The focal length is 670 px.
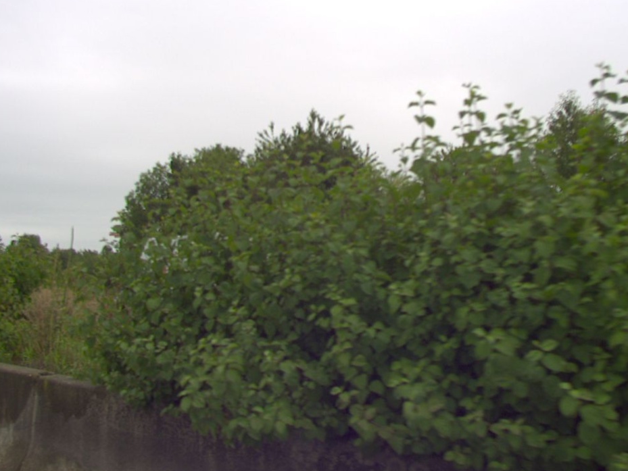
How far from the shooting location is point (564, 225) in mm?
2240

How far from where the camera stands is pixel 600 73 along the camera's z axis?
255 centimetres

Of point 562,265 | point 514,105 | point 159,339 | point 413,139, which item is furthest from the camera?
point 159,339

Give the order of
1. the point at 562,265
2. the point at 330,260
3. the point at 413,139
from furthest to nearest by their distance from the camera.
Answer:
the point at 413,139
the point at 330,260
the point at 562,265

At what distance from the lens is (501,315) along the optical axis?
7.92 ft

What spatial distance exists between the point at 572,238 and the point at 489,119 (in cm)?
66

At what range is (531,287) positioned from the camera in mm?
2295

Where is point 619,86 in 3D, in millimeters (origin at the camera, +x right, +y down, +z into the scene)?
(1126, -533, 2497)

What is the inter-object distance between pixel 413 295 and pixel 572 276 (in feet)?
2.01

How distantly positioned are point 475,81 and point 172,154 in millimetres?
52267

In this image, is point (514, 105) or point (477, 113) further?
point (477, 113)

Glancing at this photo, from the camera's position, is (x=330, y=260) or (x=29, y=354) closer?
(x=330, y=260)

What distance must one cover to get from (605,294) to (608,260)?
0.16 meters

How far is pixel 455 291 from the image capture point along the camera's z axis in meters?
2.36

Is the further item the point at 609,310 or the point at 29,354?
the point at 29,354

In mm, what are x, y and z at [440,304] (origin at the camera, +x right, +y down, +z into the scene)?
(487, 259, 2581)

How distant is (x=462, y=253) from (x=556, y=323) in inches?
19.1

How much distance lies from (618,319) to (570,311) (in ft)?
0.47

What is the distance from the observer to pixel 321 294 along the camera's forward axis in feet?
8.92

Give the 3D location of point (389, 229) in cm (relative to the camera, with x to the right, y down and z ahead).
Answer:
(36, -2, 318)

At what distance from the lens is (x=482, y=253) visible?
7.82ft

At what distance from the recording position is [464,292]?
2371 mm

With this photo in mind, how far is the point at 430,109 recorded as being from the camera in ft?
9.31
